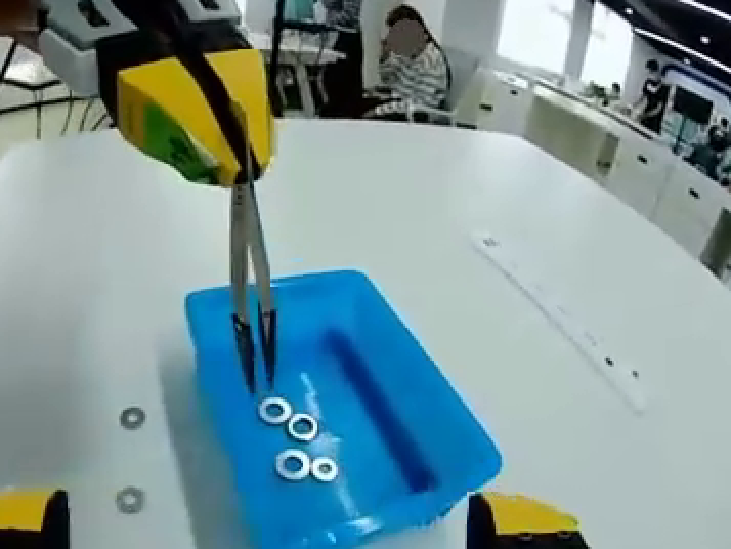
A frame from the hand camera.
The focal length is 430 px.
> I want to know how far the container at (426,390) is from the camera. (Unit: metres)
Approximately 0.236 m.
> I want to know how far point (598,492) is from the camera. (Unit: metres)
Approximately 0.241 m.
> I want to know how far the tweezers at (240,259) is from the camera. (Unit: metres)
Approximately 0.132 m.
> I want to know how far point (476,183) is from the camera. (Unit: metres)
Approximately 0.676 m.
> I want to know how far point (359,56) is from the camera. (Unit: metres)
Approximately 2.154 m.
